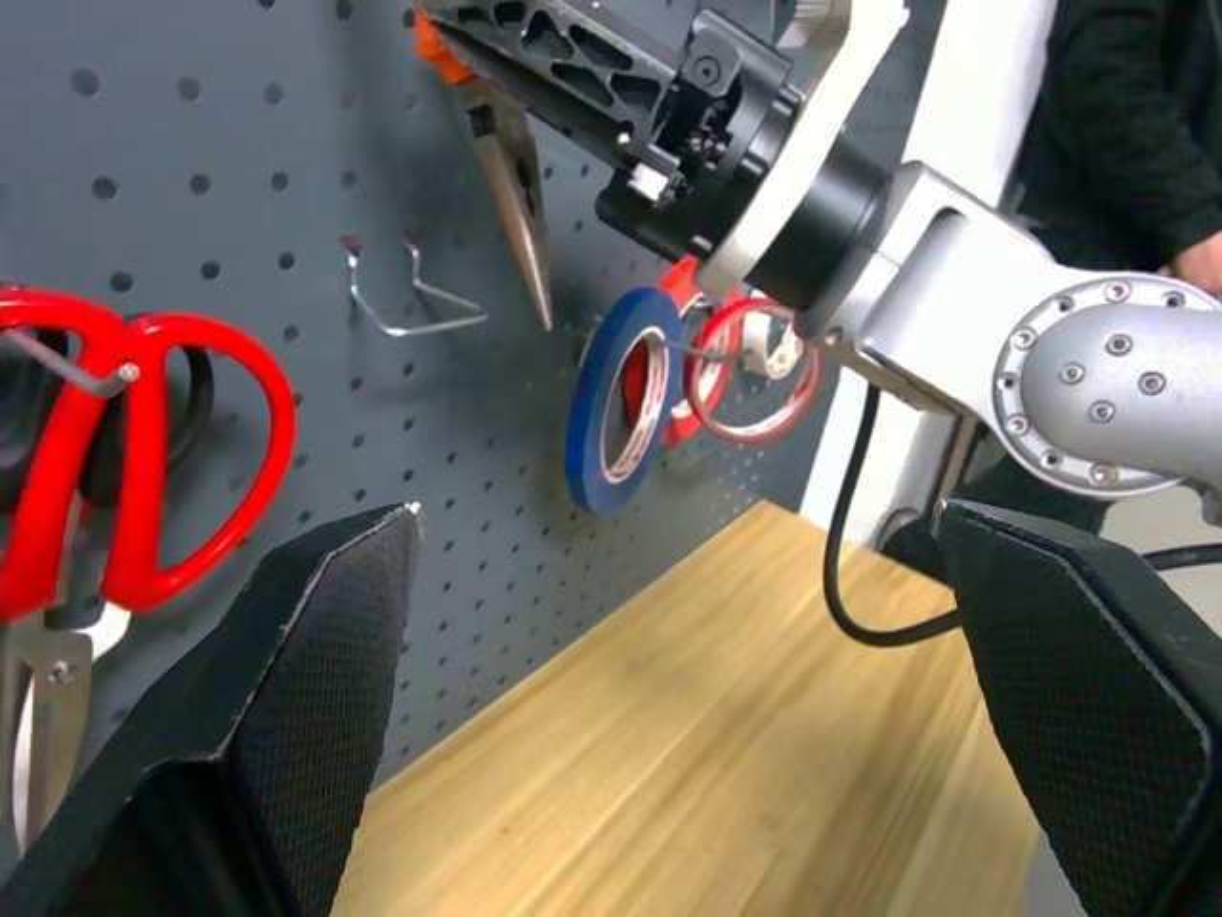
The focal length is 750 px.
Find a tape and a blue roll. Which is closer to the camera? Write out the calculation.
Tape: pixel (680, 421), depth: about 44.9 cm
Blue roll: pixel (604, 482), depth: about 37.3 cm
Depths: 37.3 < 44.9
Closer to the camera: blue roll
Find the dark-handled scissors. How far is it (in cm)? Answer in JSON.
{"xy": [86, 449], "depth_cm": 17.3}
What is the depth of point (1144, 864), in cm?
6.4
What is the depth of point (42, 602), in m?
0.17
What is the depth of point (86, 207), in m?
0.18
